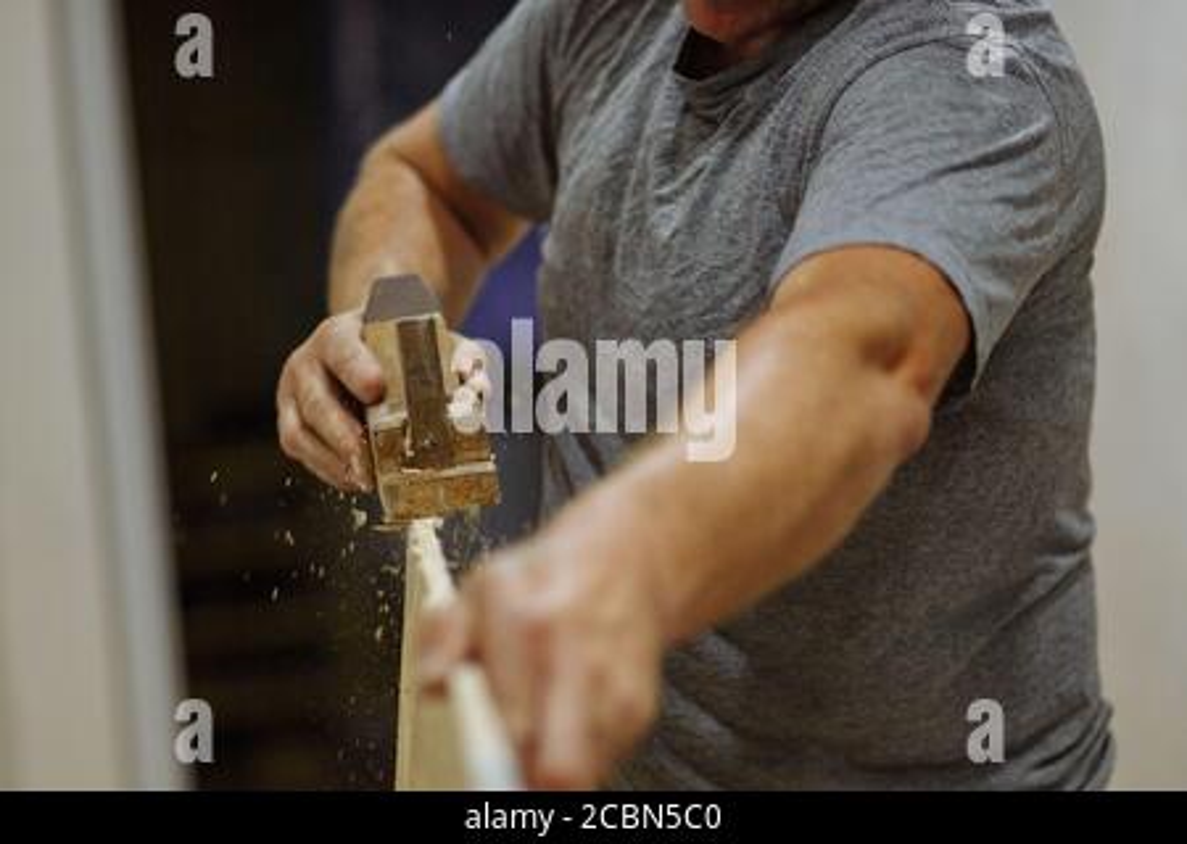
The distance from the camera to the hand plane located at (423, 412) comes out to 4.9 feet.
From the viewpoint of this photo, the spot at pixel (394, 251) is 6.3 feet away.
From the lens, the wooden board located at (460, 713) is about 3.7 feet away.
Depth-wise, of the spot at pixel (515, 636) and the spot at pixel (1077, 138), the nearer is the spot at pixel (515, 636).
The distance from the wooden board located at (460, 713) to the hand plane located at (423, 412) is 1.3 feet.
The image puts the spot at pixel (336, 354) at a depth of 5.1 feet.
